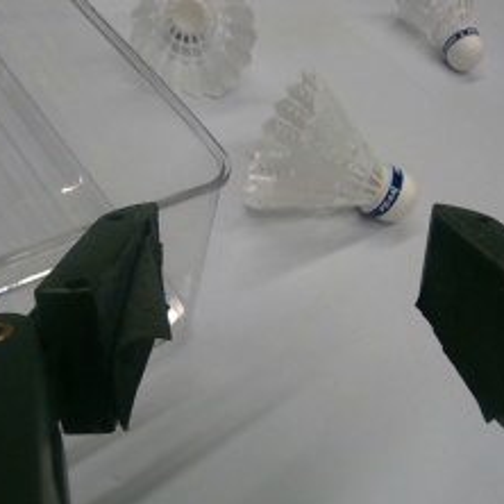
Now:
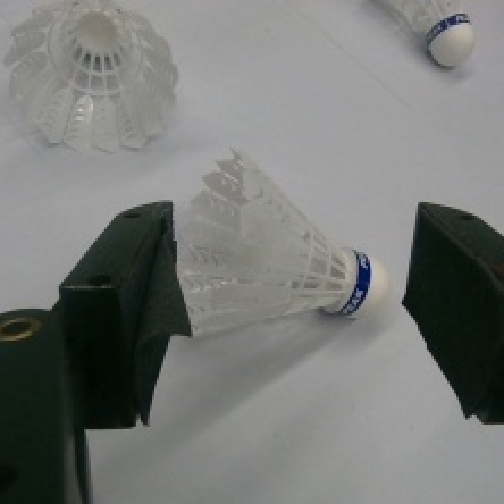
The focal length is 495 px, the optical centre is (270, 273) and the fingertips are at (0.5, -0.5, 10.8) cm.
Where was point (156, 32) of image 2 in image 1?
[244, 6]
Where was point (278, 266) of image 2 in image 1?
[328, 168]
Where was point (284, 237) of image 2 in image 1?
[338, 146]
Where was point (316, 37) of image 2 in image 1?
[354, 43]
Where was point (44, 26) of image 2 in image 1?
[151, 10]
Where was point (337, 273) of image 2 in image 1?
[374, 182]
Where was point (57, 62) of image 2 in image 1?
[159, 31]
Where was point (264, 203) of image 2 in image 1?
[326, 118]
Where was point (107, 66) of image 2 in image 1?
[194, 42]
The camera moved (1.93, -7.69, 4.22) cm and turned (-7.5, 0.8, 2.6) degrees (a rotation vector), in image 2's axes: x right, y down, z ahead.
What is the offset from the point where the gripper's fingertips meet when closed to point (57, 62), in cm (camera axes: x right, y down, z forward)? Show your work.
Same point in image 1: (159, 31)
Lens distortion: small
Without the rotation = (159, 31) rotated by (7.5, -0.8, -2.6) degrees = (129, -50)
Shift in y = -50 - 62 = -112 px
Pixels from centre = -50 - 273 = -323 px
Depth = (focal length * move down - pixels from centre * move ahead) / shift = (495 * (-7.69) - (-323) * 4.22) / (-112) = (-3806.55 - (-1363.06)) / (-112) = -2443.49 / (-112) = 21.8 cm
Right of the camera = (x - centre x) * depth / focal length = (57 - 270) * 21.8 / 495 = -9.4 cm
Down from the camera = (y - centre y) * depth / focal length = (62 - 273) * 21.8 / 495 = -9.3 cm
Offset = (right, down, depth) - fingertips = (-9.4, -9.3, 21.8) - (0.5, -0.5, 10.8) = (-9.9, -8.8, 11.0) cm
Between the fingers? no
